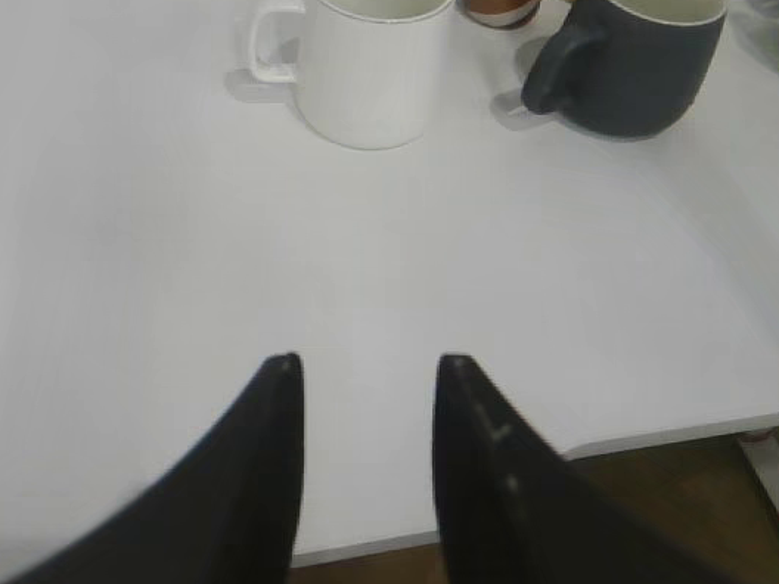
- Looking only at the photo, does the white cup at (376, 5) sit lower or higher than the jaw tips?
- higher
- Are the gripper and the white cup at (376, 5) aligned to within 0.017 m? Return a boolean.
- false
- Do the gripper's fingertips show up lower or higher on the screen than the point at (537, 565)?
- higher
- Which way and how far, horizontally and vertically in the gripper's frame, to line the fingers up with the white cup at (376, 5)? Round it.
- 1 cm right and 4 cm up
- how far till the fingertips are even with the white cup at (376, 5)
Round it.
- about 36 cm
